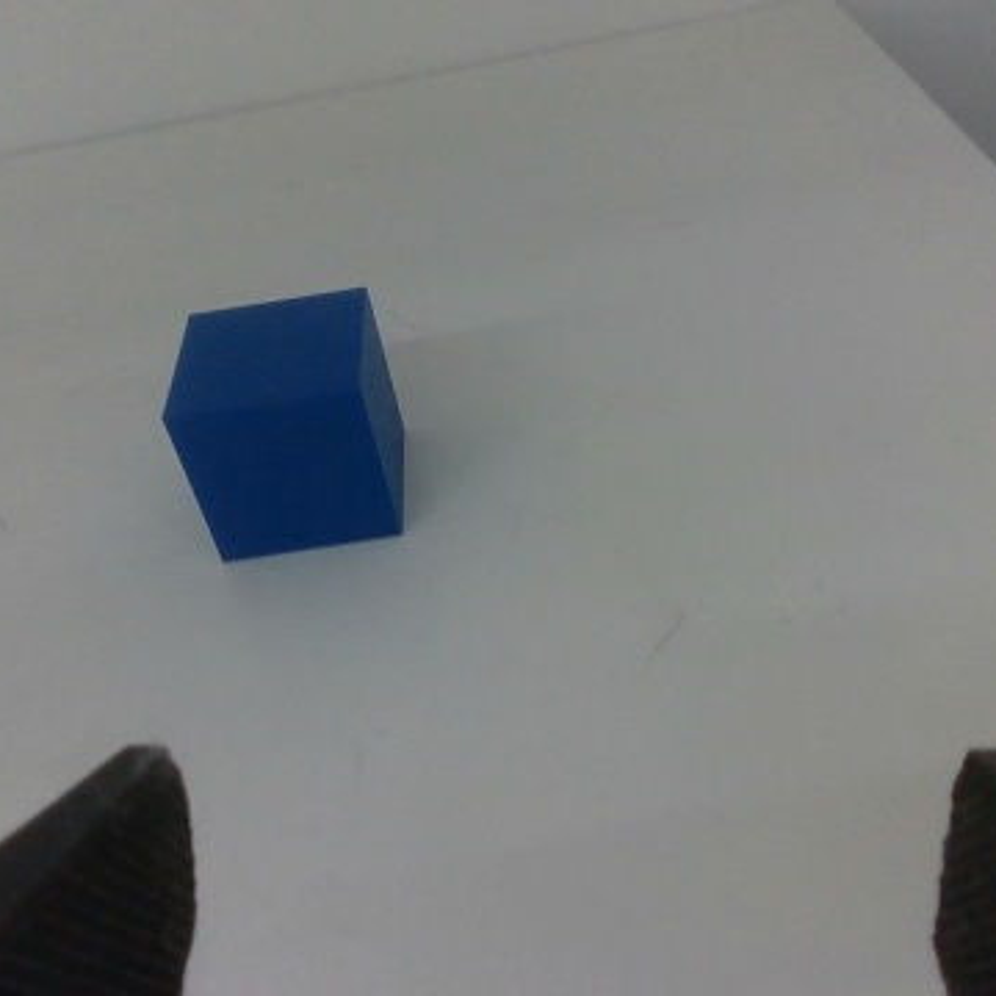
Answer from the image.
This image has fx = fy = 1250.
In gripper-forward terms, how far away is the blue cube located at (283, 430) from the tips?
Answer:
I'd say 20.2 cm.
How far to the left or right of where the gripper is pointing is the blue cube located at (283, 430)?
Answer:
It's 6.2 cm left.
